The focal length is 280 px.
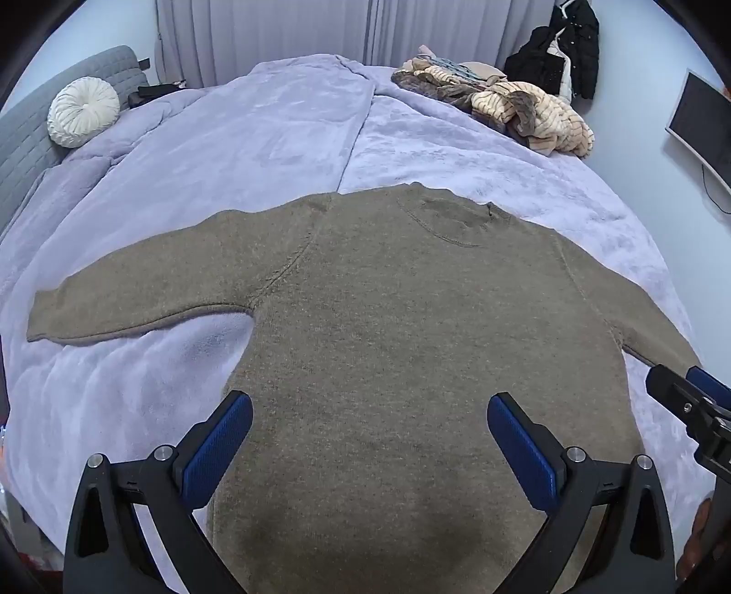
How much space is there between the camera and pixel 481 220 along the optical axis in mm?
353

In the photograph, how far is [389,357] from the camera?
0.234 m

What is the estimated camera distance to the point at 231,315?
247 mm

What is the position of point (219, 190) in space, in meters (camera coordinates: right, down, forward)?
(-0.229, -0.186, 0.362)

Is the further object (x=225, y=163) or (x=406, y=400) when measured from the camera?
(x=225, y=163)

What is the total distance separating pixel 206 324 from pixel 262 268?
0.080 meters

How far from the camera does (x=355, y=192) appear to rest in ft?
1.277

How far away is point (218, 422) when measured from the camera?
0.272 feet

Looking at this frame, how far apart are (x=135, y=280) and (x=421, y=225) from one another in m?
0.360

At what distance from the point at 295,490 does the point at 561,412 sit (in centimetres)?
23.5

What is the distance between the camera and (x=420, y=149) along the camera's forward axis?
488 millimetres

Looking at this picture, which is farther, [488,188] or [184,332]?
[488,188]

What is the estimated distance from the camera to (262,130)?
1.651 feet

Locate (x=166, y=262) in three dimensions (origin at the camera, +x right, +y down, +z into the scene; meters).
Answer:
(-0.236, -0.057, 0.265)

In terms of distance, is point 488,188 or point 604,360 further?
point 488,188

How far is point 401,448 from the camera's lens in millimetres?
187

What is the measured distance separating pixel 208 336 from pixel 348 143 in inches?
18.04

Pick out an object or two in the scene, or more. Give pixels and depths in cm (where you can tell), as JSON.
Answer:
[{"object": "monitor", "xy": [703, 128]}, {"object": "grey headboard", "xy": [27, 132]}, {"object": "round white cushion", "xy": [83, 111]}, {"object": "brown sweater", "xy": [388, 342], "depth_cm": 24.2}]
